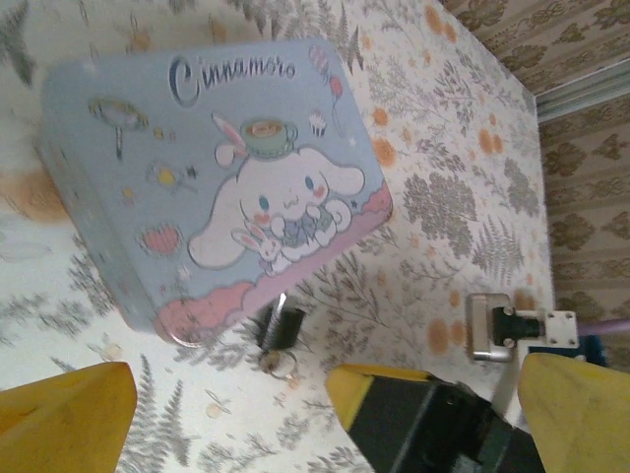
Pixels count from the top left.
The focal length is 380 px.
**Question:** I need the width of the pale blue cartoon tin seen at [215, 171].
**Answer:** Around 12.7 cm.

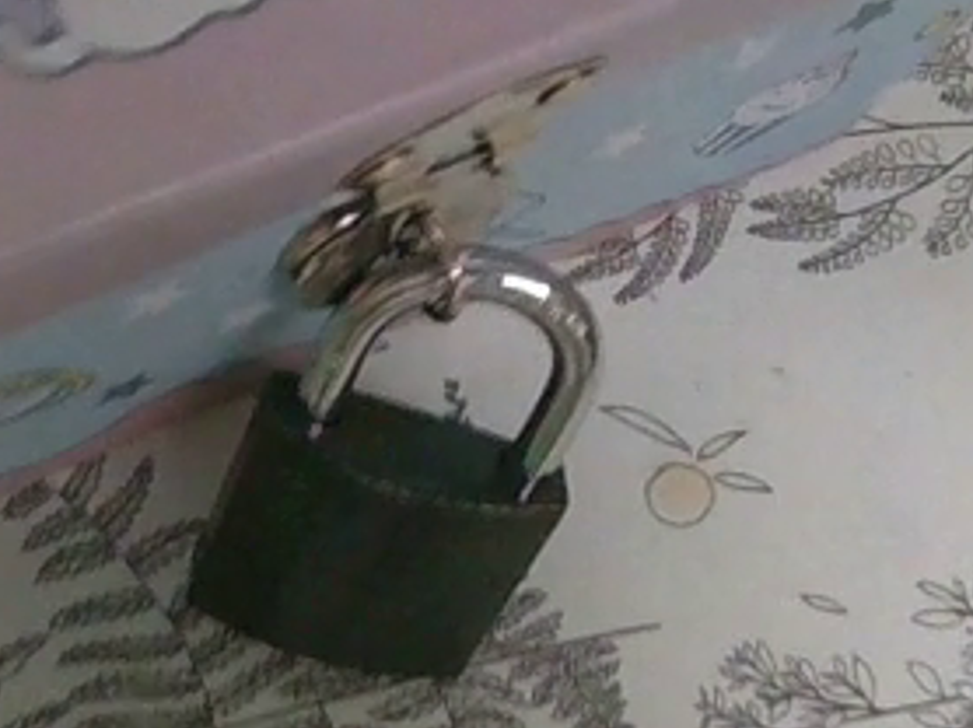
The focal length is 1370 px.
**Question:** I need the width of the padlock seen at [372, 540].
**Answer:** Around 3.1 cm.

